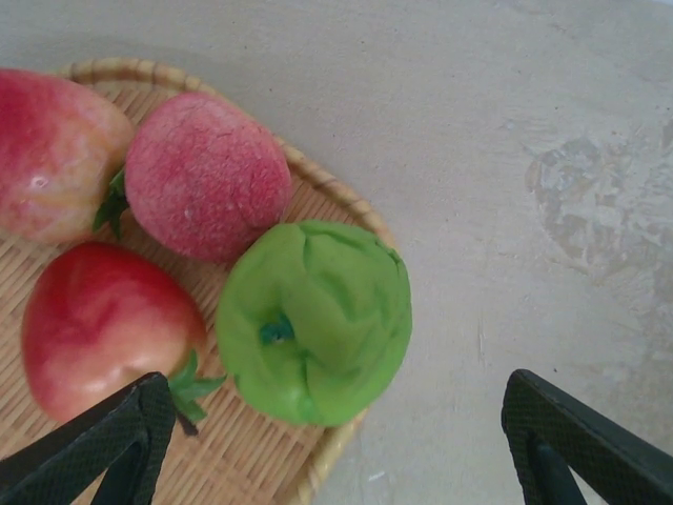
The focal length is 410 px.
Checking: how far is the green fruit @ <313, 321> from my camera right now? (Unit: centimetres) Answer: 12.1 centimeters.
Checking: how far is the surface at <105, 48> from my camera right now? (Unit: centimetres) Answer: 20.5 centimeters.
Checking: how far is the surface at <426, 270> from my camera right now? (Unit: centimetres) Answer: 21.3 centimeters.
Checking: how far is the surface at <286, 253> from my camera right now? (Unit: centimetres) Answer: 12.8 centimeters.
